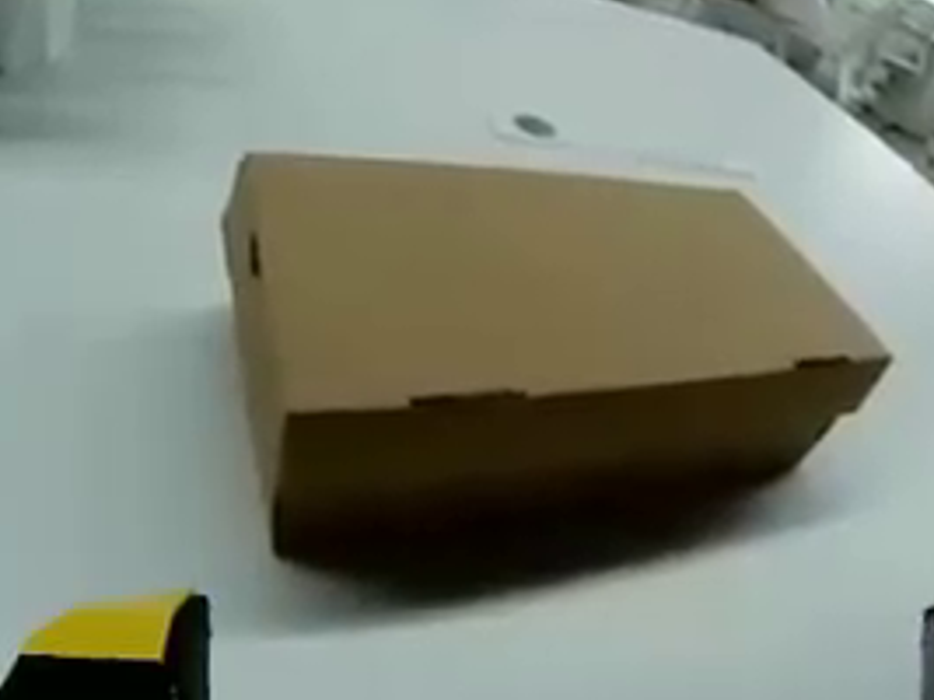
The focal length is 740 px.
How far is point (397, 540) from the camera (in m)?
0.293
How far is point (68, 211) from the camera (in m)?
0.368
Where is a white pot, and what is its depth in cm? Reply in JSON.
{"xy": [5, 15], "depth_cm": 41.9}
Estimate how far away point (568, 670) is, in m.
0.270
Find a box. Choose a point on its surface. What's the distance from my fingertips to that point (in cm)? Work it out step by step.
Where the fingertips would meet: pixel (538, 590), depth ~ 12.4 cm
Box: pixel (477, 344), depth ~ 26.7 cm
Forward = object depth - fingertip depth = 26.7 - 12.4 = 14.3 cm
Right of the fingertips ~ -2.5 cm
Down from the fingertips ~ -3.6 cm
Total distance = sqrt(forward**2 + right**2 + down**2) = sqrt(14.3**2 + (-2.5)**2 + (-3.6)**2) = 15.0 cm
